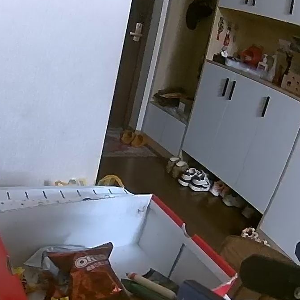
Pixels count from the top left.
measured depth of point (x=290, y=115):
1.9 m.
the pencil-like stick at (x=151, y=285) or point (x=212, y=154) farther away:
Point (x=212, y=154).
nearer item, point (x=33, y=286) vs point (x=78, y=79):
Point (x=33, y=286).
point (x=262, y=47) z distance from camera:
2.4 m.
closest between point (x=150, y=181) and point (x=286, y=233):
Point (x=286, y=233).
direct distance point (x=290, y=115)–point (x=33, y=286):
1.9 m.
